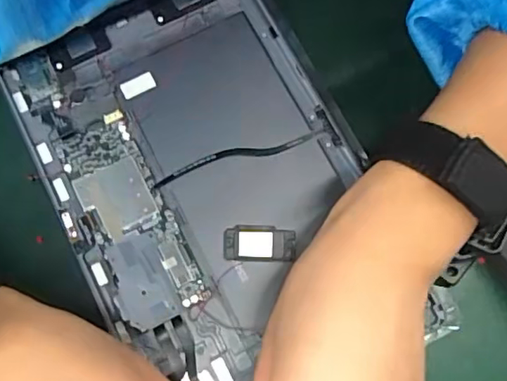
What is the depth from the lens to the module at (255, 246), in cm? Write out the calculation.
Opposite edges: (223, 243), (296, 244)
Real size across the view ≈ 4.1 cm
Size in pixels = √((296 − 223)² + (244 − 243)²) = 73 px
Focal length ≈ 540 px
Distance = focal length × real size ÷ size in pixels = 540 × 4.1 ÷ 73 = 30.3 cm
